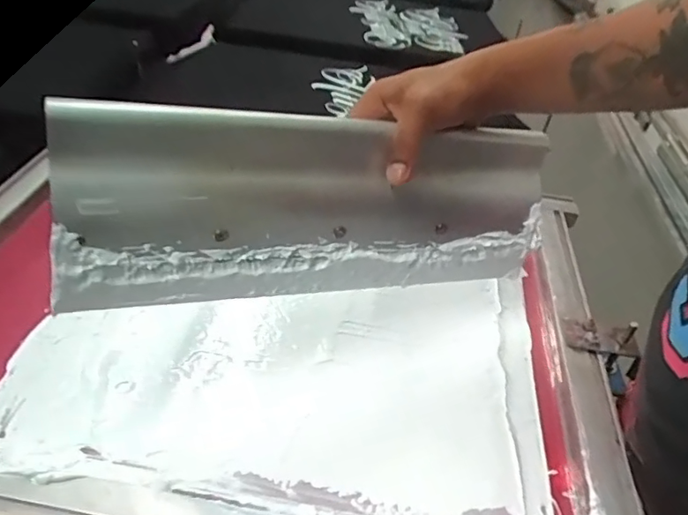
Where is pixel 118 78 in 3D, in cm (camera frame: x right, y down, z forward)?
(-39.5, -31.5, 94.4)

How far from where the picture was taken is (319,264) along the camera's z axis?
0.429 m

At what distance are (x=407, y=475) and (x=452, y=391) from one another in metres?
0.099

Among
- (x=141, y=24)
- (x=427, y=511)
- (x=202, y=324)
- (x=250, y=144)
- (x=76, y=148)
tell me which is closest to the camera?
(x=76, y=148)

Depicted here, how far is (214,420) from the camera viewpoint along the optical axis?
45.9 centimetres

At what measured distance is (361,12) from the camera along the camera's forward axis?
4.444 ft

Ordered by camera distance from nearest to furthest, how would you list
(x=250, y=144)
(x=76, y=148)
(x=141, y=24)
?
1. (x=76, y=148)
2. (x=250, y=144)
3. (x=141, y=24)

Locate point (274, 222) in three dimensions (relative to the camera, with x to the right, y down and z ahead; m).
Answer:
(-0.053, -0.026, 0.409)

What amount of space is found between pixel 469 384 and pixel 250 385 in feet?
0.670

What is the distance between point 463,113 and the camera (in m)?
0.428

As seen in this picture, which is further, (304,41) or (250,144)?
(304,41)

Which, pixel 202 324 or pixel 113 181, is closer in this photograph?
pixel 113 181

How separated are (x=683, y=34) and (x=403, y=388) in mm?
358

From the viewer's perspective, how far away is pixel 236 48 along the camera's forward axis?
1098mm

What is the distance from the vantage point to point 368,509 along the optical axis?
41.4cm

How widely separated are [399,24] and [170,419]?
1176 mm

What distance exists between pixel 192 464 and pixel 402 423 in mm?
178

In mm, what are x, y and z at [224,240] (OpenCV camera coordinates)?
(-87, -12, 391)

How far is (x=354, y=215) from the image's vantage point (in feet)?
1.423

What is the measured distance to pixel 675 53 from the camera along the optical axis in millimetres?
394

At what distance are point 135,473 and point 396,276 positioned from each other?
10.18 inches

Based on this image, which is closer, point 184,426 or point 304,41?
point 184,426

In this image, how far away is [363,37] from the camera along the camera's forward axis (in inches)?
49.56
